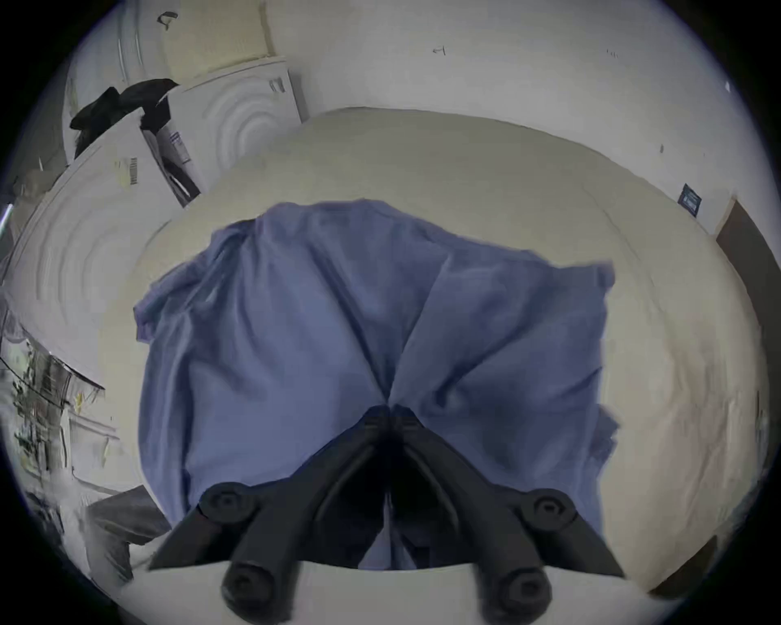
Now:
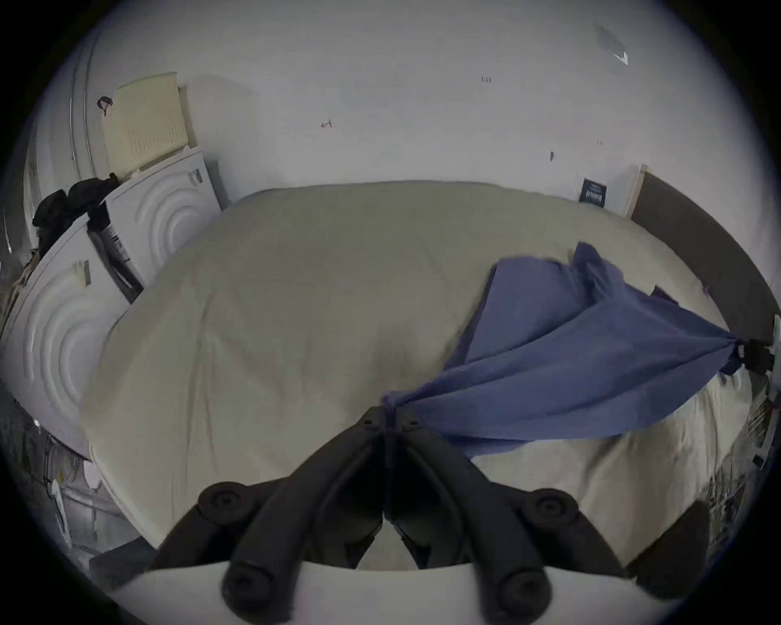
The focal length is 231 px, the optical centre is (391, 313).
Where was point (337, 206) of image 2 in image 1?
[461, 129]
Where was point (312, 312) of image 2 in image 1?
[493, 223]
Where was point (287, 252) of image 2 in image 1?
[422, 155]
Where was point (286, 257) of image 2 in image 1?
[423, 159]
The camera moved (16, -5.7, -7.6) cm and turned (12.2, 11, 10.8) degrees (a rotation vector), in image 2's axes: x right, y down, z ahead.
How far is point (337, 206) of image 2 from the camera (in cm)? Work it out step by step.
In image 1: (461, 129)
Lens distortion: too large to triangulate
Estimated depth ≈ 62.0 cm
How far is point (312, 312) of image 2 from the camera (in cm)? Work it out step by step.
In image 1: (493, 223)
Lens distortion: too large to triangulate
Estimated depth ≈ 31.9 cm
